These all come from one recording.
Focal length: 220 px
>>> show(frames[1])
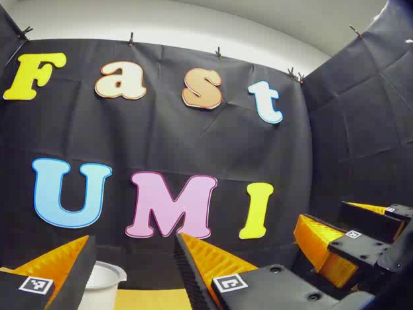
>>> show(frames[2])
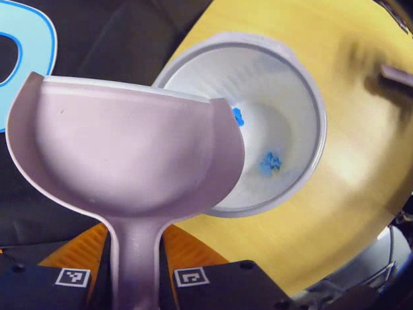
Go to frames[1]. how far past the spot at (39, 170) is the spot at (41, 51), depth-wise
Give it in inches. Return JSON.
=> {"estimate_in": 4.1}
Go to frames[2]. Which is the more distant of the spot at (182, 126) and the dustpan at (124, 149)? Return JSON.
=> {"estimate": "spot at (182, 126)"}
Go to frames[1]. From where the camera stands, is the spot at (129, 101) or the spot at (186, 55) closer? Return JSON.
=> {"estimate": "spot at (129, 101)"}
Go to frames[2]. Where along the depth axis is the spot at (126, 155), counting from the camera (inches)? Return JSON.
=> {"estimate_in": 5.4}
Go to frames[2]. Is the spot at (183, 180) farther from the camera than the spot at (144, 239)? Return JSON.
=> {"estimate": true}
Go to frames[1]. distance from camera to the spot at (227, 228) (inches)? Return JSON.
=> {"estimate_in": 35.2}
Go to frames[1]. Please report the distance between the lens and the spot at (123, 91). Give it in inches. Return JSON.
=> {"estimate_in": 35.3}
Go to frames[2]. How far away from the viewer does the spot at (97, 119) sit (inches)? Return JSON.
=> {"estimate_in": 5.2}
